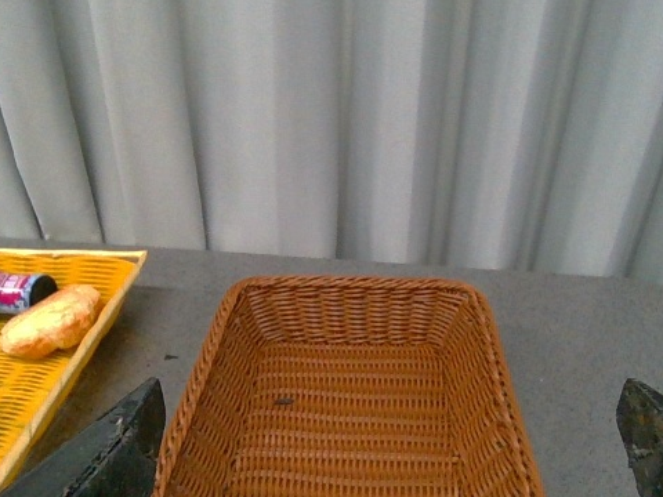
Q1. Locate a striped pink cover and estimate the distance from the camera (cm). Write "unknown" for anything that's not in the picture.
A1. unknown

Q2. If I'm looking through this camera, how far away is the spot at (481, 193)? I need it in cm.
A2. The camera is separated from the spot at (481, 193) by 67.0 centimeters.

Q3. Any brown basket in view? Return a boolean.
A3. true

